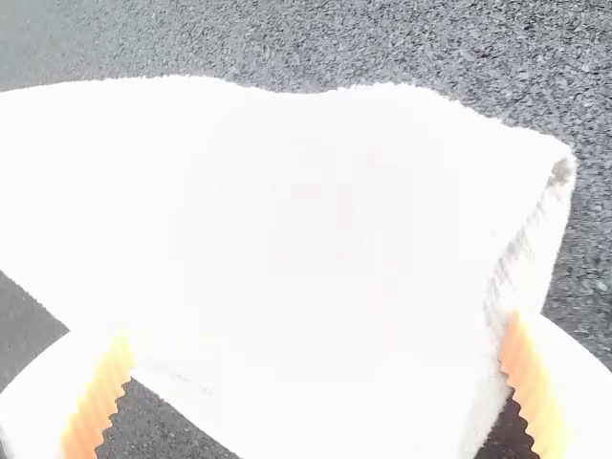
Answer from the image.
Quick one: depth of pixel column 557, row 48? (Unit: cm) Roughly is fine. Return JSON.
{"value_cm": 12}
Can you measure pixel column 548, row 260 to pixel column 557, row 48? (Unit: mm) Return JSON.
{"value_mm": 58}
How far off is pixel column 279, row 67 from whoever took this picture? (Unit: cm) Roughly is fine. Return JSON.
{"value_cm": 17}
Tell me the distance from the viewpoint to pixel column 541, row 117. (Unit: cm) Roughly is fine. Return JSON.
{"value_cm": 12}
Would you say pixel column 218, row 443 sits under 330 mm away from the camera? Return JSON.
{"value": true}
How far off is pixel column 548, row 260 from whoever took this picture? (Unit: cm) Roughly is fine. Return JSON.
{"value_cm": 11}
